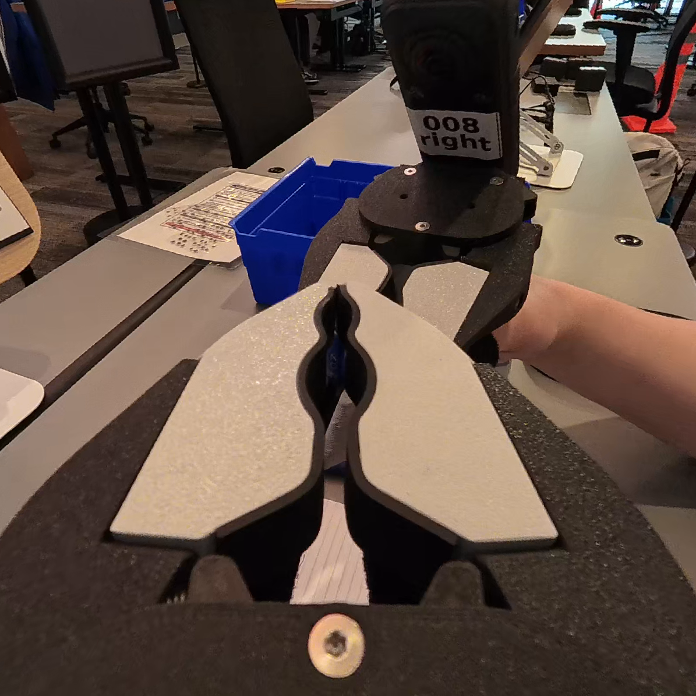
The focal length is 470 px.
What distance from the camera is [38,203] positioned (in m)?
2.435

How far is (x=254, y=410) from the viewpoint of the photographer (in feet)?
0.278

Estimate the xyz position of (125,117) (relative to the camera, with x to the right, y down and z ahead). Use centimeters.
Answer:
(-44.0, -45.7, 88.8)

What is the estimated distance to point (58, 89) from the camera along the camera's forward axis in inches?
29.59

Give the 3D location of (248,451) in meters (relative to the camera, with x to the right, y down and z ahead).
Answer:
(-0.016, 0.016, 0.077)

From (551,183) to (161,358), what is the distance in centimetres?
76.3

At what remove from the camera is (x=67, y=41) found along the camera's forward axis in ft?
2.402

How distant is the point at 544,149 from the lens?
39.57 inches

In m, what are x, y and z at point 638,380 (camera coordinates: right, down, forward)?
(0.183, 0.019, 0.301)

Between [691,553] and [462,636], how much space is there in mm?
358

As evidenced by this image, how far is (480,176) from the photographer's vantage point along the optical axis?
8.11 inches

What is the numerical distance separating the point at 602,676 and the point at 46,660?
5.7cm

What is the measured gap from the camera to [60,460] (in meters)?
0.373

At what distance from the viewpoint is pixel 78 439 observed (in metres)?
0.388

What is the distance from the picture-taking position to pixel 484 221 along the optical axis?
18.7 centimetres

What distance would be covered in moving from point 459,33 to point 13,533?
0.576ft
